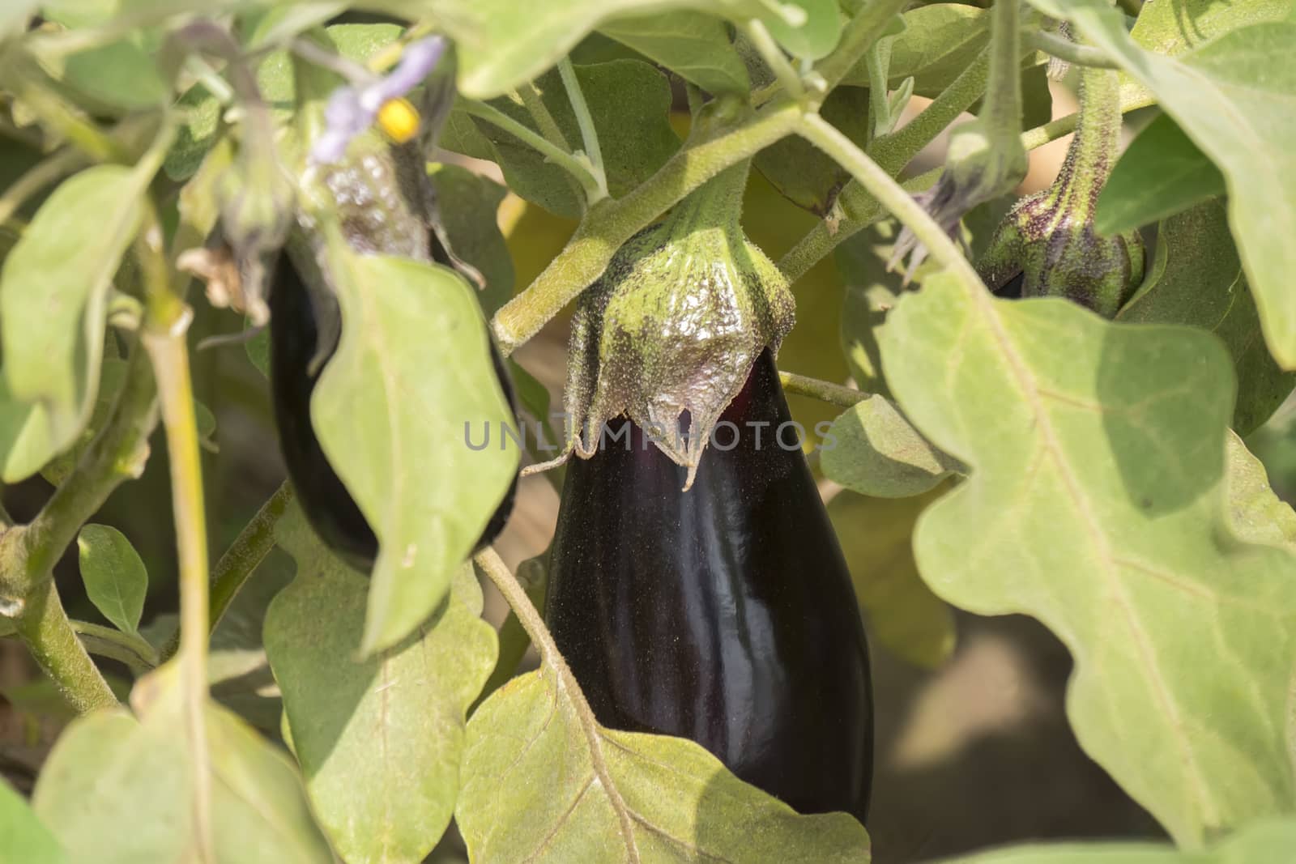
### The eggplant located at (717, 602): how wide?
7.9 centimeters

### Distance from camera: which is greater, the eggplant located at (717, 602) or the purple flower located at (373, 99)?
The eggplant

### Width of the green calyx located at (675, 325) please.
4.4 centimeters

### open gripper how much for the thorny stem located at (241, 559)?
1.0 centimeters

